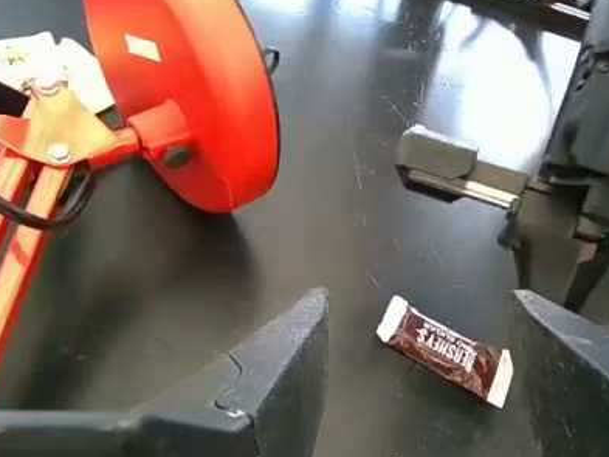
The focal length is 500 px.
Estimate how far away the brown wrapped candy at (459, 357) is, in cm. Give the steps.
Actual size ≈ 7.8 cm
Endpoints: (381, 318), (510, 383)
Apparent size = √((510 − 381)² + (383 − 318)²) = 144 px
Depth = focal length × actual size ÷ apparent size = 500 × 7.8 ÷ 144 = 27.1 cm
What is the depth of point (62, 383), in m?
0.230
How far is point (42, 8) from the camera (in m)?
0.423
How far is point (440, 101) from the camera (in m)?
0.447
